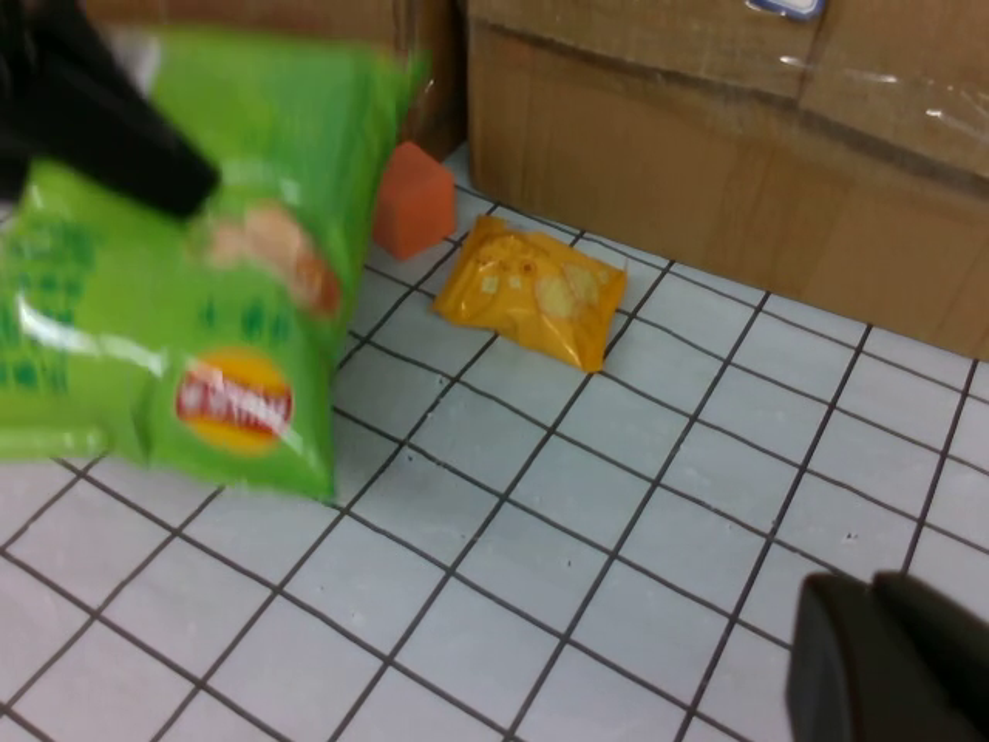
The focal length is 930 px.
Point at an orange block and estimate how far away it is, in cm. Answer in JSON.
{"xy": [414, 203], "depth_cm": 42.7}
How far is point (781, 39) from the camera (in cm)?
34.8
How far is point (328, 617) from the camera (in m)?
0.33
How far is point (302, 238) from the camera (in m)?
0.28
